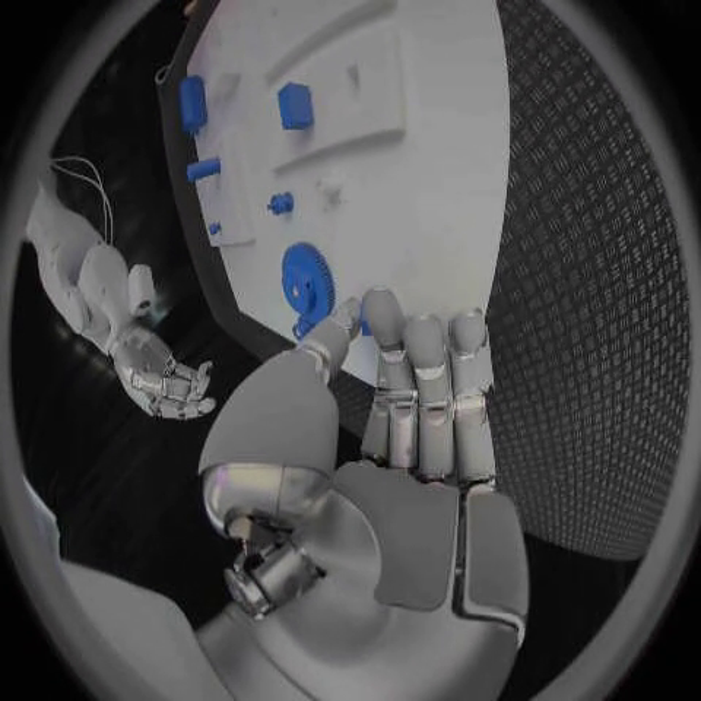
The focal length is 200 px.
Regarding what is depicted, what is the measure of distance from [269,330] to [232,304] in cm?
14.8

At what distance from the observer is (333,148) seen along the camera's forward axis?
0.102m

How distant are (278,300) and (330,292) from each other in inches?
4.16

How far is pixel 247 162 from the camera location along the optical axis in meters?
0.149

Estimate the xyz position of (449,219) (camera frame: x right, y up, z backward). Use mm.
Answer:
(51, 56, -90)

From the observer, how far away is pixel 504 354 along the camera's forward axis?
10.6 cm

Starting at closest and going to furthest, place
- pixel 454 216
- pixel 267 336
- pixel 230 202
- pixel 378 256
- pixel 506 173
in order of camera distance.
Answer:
pixel 506 173 < pixel 454 216 < pixel 378 256 < pixel 230 202 < pixel 267 336

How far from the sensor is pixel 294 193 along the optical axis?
140mm

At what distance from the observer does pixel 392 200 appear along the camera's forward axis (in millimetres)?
103

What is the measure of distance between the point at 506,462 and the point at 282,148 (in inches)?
11.17

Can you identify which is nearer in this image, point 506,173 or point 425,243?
point 506,173

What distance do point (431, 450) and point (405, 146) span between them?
126 millimetres

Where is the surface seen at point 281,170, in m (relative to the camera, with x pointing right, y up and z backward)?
(-0.061, 0.122, -0.134)

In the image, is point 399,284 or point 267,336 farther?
point 267,336

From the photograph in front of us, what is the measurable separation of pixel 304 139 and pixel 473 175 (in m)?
0.108

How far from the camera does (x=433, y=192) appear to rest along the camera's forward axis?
0.088 metres

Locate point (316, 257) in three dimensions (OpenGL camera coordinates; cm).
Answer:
(-3.0, 5.9, -14.9)

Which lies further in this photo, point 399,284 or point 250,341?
point 250,341

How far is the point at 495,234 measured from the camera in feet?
0.262

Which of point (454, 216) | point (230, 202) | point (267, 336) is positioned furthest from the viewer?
point (267, 336)

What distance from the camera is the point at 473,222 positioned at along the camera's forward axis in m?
0.084

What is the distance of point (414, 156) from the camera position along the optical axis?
0.083 m

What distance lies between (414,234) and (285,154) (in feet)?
0.360
